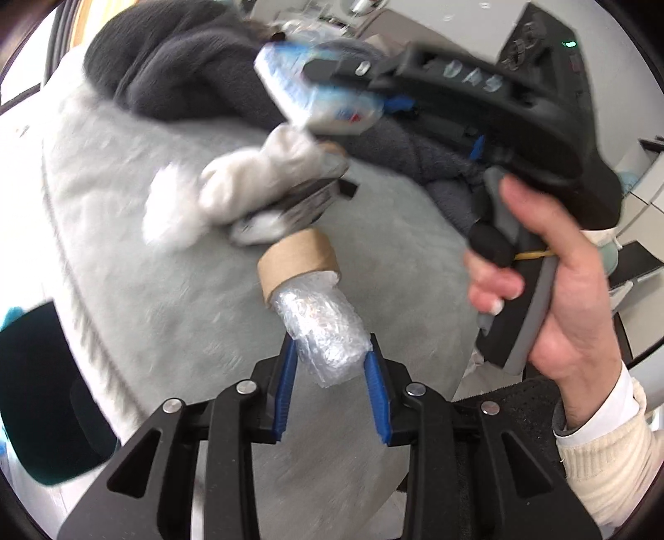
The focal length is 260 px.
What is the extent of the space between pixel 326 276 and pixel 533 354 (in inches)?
5.21

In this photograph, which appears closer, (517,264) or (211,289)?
(517,264)

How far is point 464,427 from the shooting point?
62 millimetres

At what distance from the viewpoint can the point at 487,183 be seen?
4.31 inches

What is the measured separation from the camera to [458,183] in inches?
14.95

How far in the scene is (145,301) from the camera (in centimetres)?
11.7

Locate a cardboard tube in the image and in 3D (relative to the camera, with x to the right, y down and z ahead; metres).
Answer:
[297,259], at (-0.017, -0.008, 0.129)

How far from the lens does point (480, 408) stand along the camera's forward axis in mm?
64

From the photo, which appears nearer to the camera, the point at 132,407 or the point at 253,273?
the point at 132,407

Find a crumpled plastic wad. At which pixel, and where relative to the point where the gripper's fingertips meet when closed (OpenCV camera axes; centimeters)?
[324, 332], offset (-0.2, -0.8, -1.5)

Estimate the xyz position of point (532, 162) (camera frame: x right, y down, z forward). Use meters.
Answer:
(0.094, -0.053, 0.082)

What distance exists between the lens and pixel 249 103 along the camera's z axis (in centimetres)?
23.8

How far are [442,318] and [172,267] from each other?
22.9cm

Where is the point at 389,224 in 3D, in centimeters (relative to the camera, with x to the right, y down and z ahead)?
(6.8, -5.8, 28.0)

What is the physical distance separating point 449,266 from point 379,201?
0.389 ft

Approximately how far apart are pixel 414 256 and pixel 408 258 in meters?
0.013

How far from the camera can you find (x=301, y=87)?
101mm

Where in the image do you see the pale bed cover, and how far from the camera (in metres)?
(125, 207), 0.137 metres

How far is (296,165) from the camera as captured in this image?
0.199 m

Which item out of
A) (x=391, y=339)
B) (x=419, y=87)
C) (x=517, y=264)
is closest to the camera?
(x=419, y=87)
